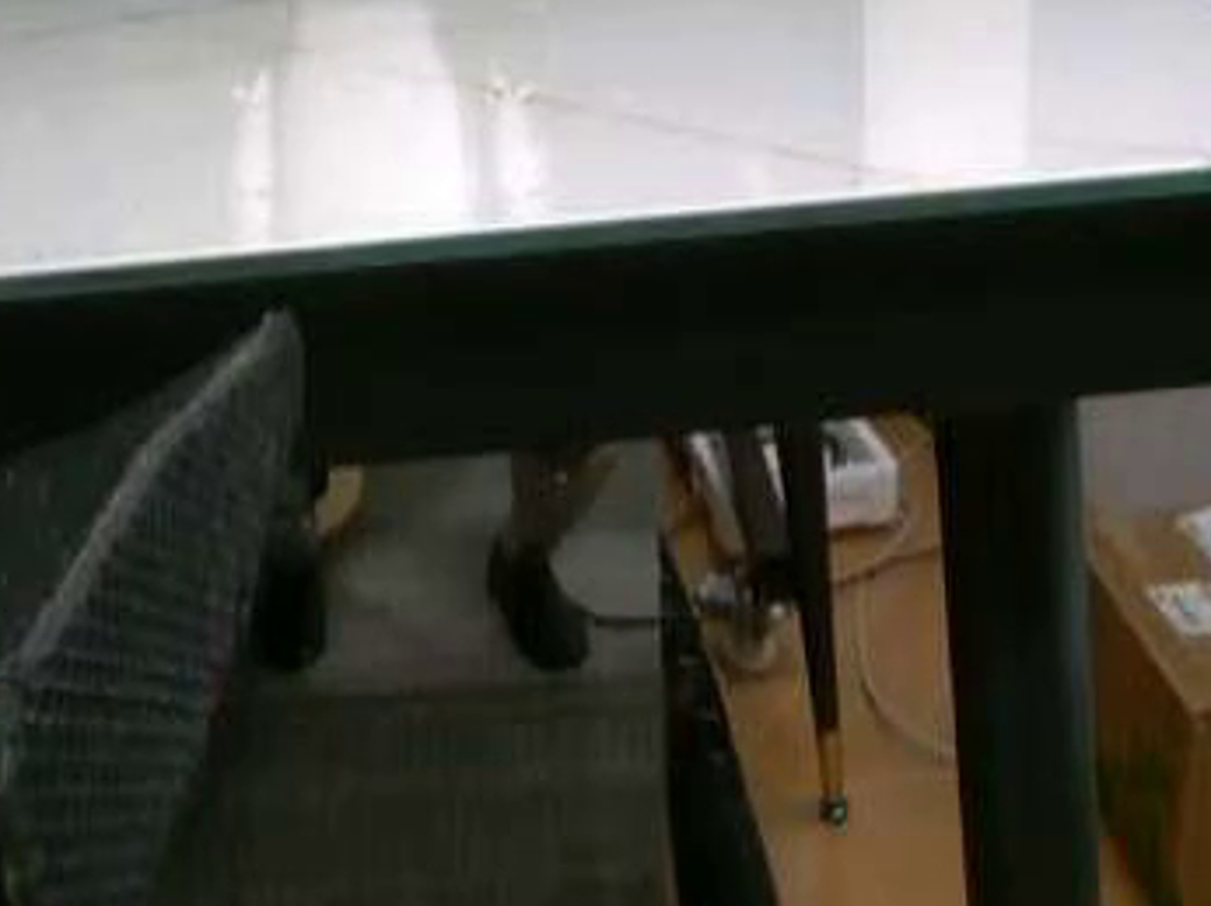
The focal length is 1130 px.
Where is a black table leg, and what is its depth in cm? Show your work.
Pixel: (1009, 473)
Opposite edges: (959, 759), (1089, 750)
Size in pixels = √((1089 - 959)² + (759 - 750)²) = 130 px
Physical size ≈ 4.4 cm
Distance = focal length · physical size / size in pixels = 1130 · 4.4 / 130 = 38.2 cm
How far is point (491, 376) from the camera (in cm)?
26.3
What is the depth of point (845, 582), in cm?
160.5
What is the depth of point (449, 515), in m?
1.560
